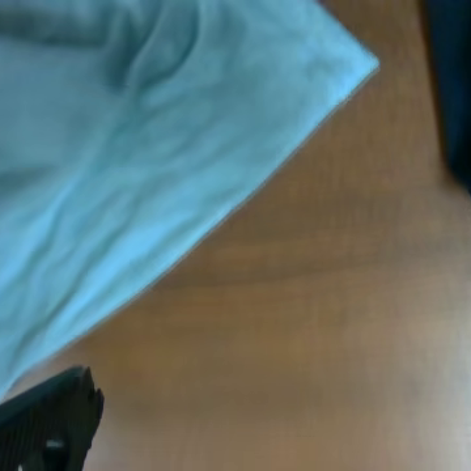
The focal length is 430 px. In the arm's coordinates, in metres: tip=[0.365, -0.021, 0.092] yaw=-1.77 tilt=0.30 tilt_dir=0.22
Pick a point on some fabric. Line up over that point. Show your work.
Fabric: at (92, 119)
Spot straight below the gripper: (321, 275)
Error right in the picture ≈ -0.108 m
Error up in the picture ≈ 0.071 m
Picture right, in the arm's axes = (cos(yaw), sin(yaw)) = (cos(-1.77), sin(-1.77)) = (-0.198, -0.980)
Picture up, in the arm's axes = (-sin(yaw), cos(yaw)) = (0.980, -0.198)
Move = error right × picture right + error up × picture up = -0.108 × (-0.198, -0.980) + 0.071 × (0.980, -0.198) = (0.091, 0.092) m
Target = tip + move = (0.365, -0.021) + (0.091, 0.092) = (0.456, 0.071) m
Length of the move = √(0.091² + 0.092²) = 0.129 m
Lined up before moving (within 0.02 m)? 0.129 ≥ 0.02, so no
